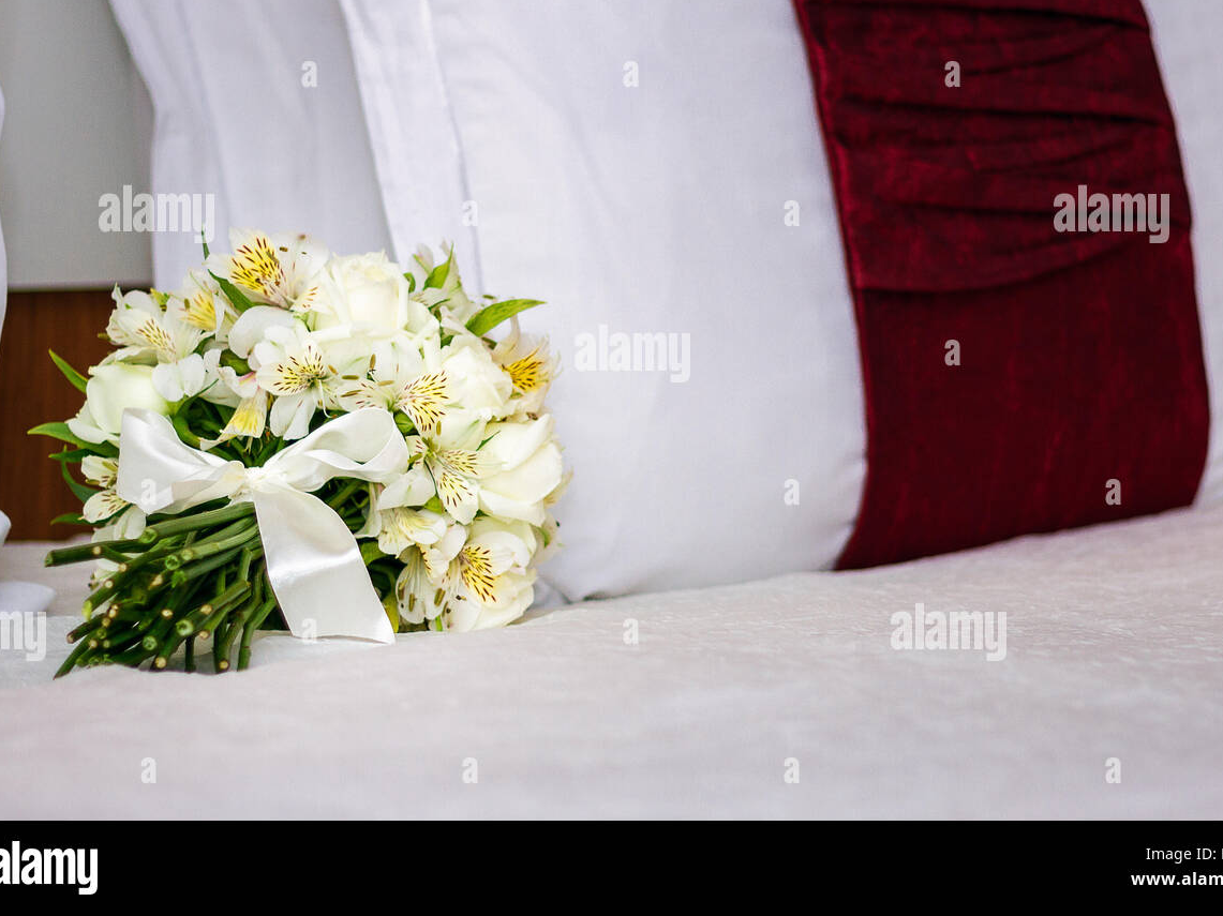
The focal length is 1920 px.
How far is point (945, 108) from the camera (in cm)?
118.9
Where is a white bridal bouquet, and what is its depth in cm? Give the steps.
Pixel: (307, 455)
Edge pixels: (60, 517), (545, 409)
Apparent size = √((545 − 60)² + (517 − 409)²) = 497 px
Real size ≈ 24.3 cm
Depth = focal length × real size ÷ apparent size = 1920 × 24.3 ÷ 497 = 93.9 cm
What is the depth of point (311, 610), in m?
0.91
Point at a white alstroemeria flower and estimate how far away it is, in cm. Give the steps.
Pixel: (271, 268)
Edge pixels: (210, 256), (317, 278)
Apparent size = √((317 − 210)² + (278 − 256)²) = 109 px
Real size ≈ 5.4 cm
Depth = focal length × real size ÷ apparent size = 1920 × 5.4 ÷ 109 = 95.1 cm
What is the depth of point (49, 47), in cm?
124.4
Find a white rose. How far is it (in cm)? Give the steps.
Pixel: (115, 400)
Edge pixels: (73, 433), (152, 370)
Apparent size = √((152 − 73)² + (433 − 370)²) = 101 px
Real size ≈ 5.0 cm
Depth = focal length × real size ÷ apparent size = 1920 × 5.0 ÷ 101 = 95.0 cm
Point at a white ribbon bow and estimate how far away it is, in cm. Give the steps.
Pixel: (282, 508)
Edge pixels: (122, 421), (393, 633)
Apparent size = √((393 − 122)² + (633 − 421)²) = 344 px
Real size ≈ 16.3 cm
Depth = focal length × real size ÷ apparent size = 1920 × 16.3 ÷ 344 = 91.0 cm
